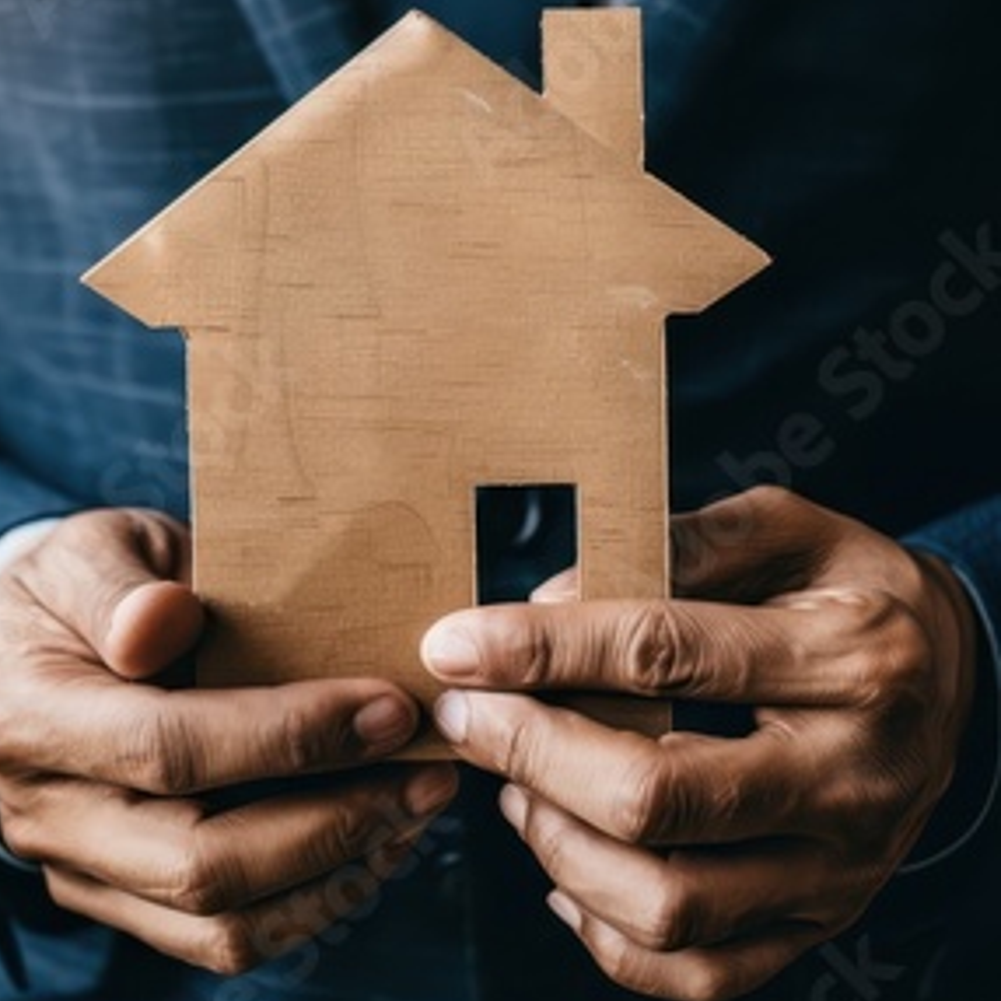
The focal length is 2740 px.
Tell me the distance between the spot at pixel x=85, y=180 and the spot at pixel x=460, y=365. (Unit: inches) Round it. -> About 8 inches, straight-line.
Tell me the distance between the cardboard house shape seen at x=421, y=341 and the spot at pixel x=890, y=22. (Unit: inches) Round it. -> About 7 inches, straight-line.
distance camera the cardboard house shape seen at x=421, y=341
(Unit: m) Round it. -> About 0.56 meters from the camera.
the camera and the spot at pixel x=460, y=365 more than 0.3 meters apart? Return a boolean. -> true
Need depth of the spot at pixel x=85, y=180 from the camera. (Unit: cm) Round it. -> 72 centimeters.
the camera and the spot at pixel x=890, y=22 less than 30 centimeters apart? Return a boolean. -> false
